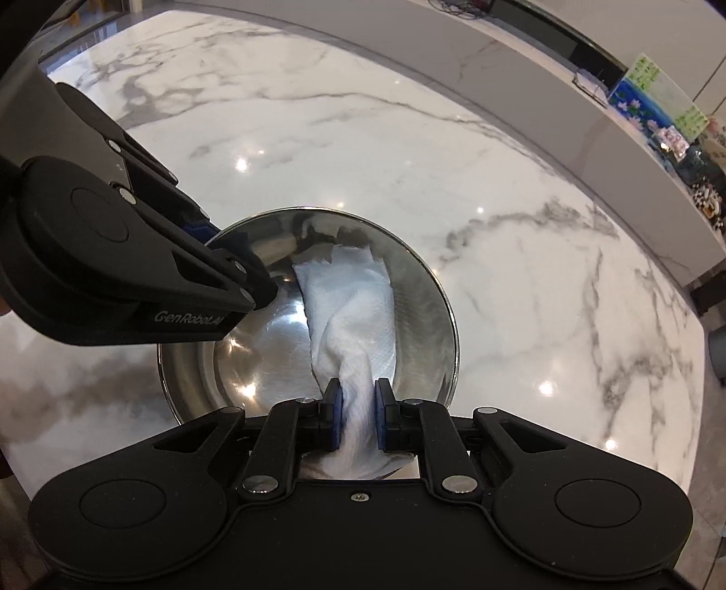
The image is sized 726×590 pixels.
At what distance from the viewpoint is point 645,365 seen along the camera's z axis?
0.256 meters

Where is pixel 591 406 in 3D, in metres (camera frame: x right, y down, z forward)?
(0.189, 0.083, 0.225)

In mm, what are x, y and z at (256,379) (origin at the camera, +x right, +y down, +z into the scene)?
(-53, 37, 162)

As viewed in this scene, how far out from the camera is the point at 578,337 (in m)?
0.250

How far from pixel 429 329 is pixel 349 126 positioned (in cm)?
24.3

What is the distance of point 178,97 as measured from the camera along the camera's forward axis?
285 mm

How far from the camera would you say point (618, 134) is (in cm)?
82.3

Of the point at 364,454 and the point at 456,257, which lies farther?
the point at 456,257

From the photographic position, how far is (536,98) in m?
0.942

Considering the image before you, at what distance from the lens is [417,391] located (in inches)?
5.73

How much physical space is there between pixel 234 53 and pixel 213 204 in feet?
0.951

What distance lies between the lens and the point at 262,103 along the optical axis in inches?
11.66

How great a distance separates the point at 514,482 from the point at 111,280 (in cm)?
8.8

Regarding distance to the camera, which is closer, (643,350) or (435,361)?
(435,361)

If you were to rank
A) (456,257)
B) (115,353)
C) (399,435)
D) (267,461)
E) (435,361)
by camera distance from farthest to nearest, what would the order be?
(456,257), (115,353), (435,361), (399,435), (267,461)

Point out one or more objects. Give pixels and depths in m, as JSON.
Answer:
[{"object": "crumpled white paper towel", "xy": [354, 308], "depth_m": 0.158}, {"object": "bowl", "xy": [422, 290], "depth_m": 0.149}]

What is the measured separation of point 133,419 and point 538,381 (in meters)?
0.277

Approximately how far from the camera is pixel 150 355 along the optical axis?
7.15 inches
